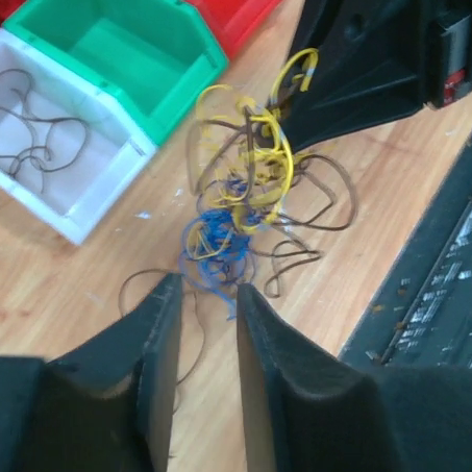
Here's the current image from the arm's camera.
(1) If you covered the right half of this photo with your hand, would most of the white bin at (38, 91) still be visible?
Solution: Yes.
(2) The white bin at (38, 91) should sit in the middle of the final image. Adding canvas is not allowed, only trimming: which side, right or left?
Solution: Right.
